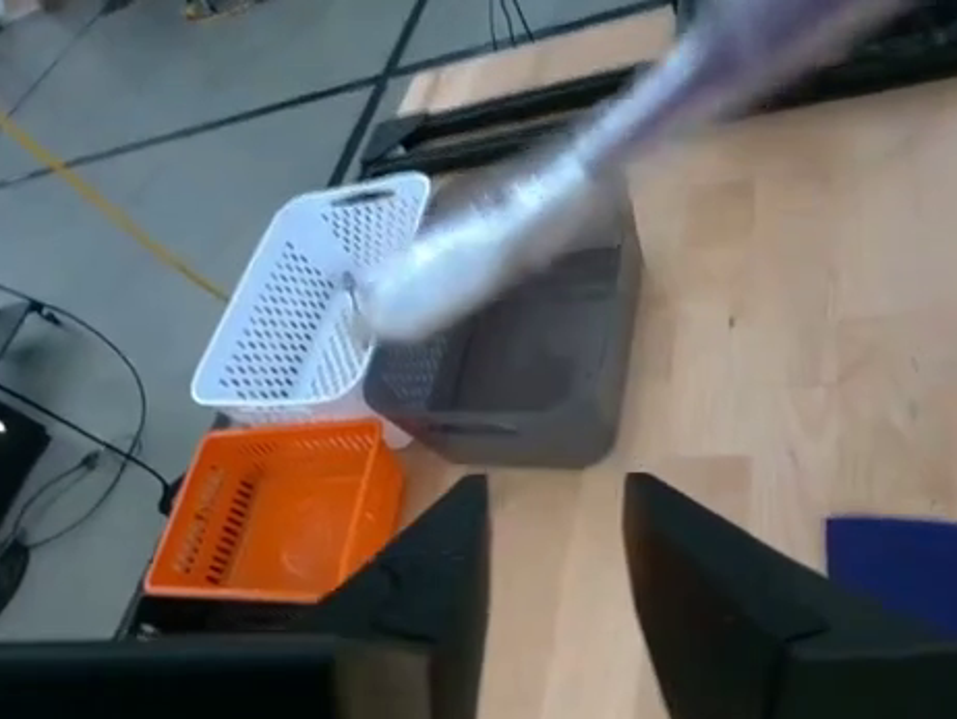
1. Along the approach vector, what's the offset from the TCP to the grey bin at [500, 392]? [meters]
about 0.326 meters
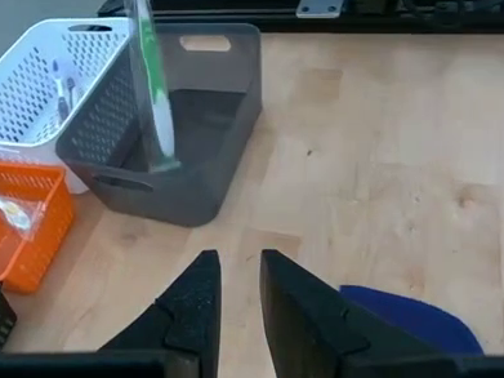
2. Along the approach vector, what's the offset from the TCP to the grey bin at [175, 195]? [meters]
about 0.208 meters
